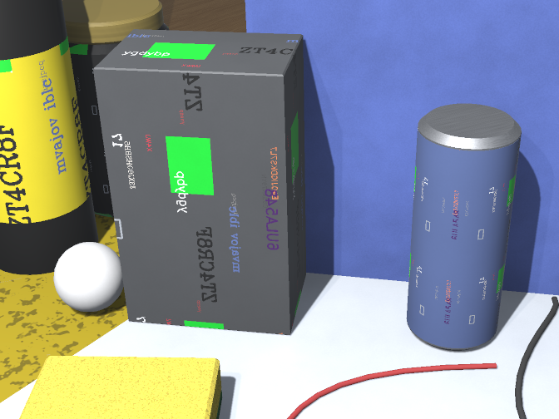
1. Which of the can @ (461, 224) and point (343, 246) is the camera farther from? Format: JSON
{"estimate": "point (343, 246)"}
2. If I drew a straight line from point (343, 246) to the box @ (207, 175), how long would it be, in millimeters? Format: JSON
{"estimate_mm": 125}
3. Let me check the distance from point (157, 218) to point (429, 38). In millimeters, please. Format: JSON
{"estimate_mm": 181}
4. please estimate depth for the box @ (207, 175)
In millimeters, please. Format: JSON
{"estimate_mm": 463}
